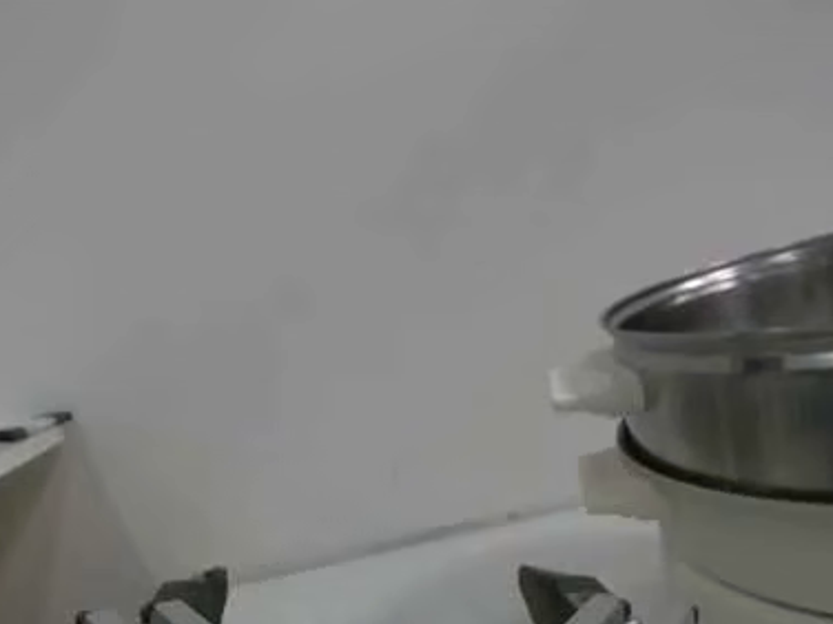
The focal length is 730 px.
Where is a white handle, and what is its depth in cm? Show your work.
Position in the image: (599, 386)
Edge pixels: (550, 383), (641, 383)
Span in the image = 641 - 550 = 91 px
Actual span ≈ 4.8 cm
Distance from the camera = focal length * actual span / span in the image = 730 * 4.8 / 91 = 38.5 cm
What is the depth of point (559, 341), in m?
0.693
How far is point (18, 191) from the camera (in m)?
0.699
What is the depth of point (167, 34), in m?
0.661
